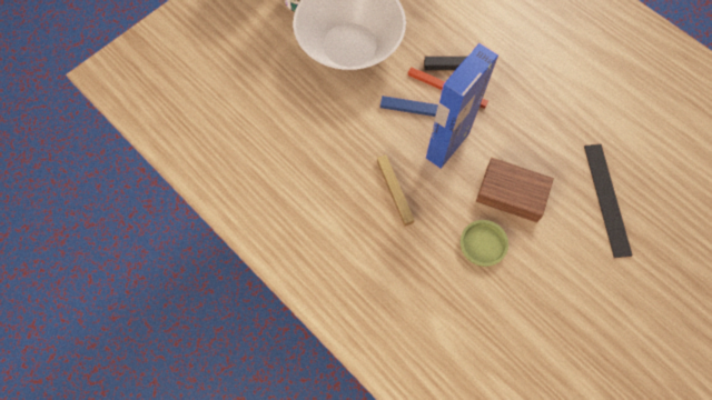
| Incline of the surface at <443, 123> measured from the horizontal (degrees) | 90 |
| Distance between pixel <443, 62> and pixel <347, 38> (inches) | 5.6 |
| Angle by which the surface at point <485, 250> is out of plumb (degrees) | 90 |
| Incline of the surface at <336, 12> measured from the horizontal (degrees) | 55 |
